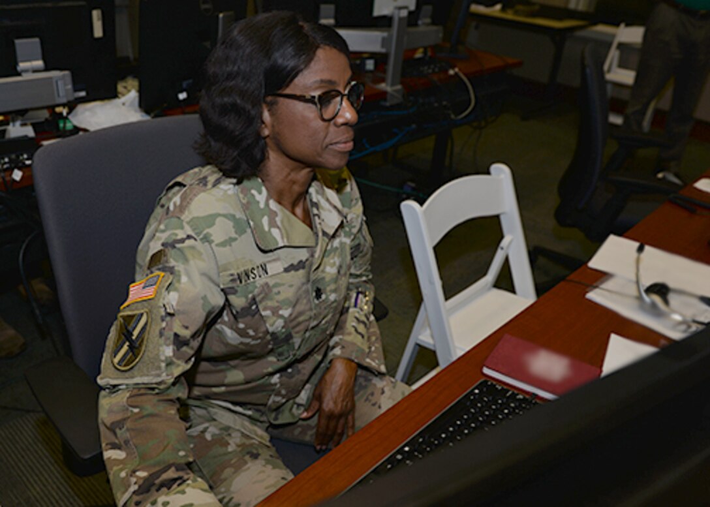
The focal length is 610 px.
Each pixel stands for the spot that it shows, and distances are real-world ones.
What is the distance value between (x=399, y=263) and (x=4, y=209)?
1.58 m

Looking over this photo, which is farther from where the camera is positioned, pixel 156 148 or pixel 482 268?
pixel 482 268

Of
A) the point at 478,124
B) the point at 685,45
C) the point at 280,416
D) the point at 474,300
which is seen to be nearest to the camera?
the point at 280,416

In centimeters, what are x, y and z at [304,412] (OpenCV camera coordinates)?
(-10, 31, 121)

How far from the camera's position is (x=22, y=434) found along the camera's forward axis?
5.93 feet

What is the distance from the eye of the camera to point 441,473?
0.76ft

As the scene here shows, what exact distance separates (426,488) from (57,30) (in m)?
1.91

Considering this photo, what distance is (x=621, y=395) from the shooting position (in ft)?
0.88

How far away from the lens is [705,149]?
177 inches

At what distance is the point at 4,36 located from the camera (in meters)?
1.68

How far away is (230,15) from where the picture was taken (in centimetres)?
204

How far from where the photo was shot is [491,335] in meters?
1.17

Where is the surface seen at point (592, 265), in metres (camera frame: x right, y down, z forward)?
(0.55, 0.03, 1.41)

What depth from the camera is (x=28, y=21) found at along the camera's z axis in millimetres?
1697

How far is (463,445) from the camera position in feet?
0.81

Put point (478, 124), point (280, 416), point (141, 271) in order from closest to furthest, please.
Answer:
point (141, 271)
point (280, 416)
point (478, 124)

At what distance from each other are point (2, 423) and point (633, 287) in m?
1.78

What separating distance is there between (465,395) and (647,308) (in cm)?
51

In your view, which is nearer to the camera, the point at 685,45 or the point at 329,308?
the point at 329,308

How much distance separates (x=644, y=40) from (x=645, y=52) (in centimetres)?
7

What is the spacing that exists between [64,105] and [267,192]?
1.15 meters

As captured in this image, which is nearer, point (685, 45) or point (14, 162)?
point (14, 162)

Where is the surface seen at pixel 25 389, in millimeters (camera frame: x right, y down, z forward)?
(-1047, 432, 1954)
